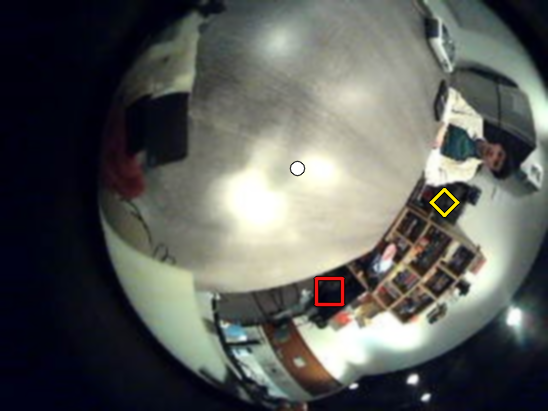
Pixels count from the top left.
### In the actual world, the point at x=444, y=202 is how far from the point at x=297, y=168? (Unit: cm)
203.4 centimetres.

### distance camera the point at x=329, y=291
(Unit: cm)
191.1 centimetres.

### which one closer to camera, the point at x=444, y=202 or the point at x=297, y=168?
The point at x=297, y=168.

